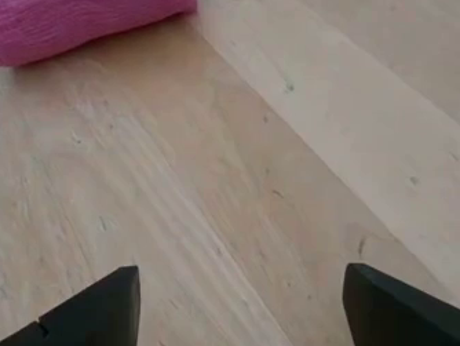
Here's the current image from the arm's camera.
If the gripper moves 0.2m in the direction it points, is it still short of the pink roll at (x=83, y=10), or not? Reply YES or NO.
NO
Alignment to the pink roll at (x=83, y=10), two components please: lateral and vertical. [metres] Just the number. Count left and down as positive.
(0.061, -0.070)
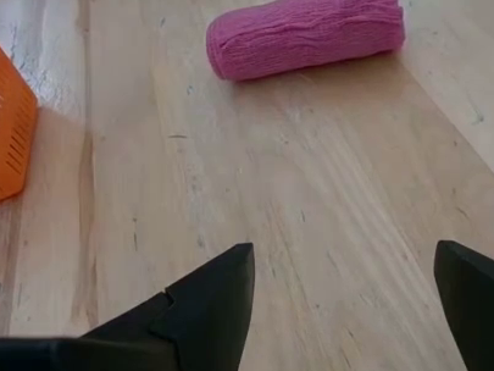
If the gripper moves 0.27m in the direction it points, is it still short of the pink roll, or not? Reply YES or NO.
NO
Alignment to the pink roll, two components please: lateral and vertical. [metres] Just the number. Positive means left and down.
(0.010, -0.065)
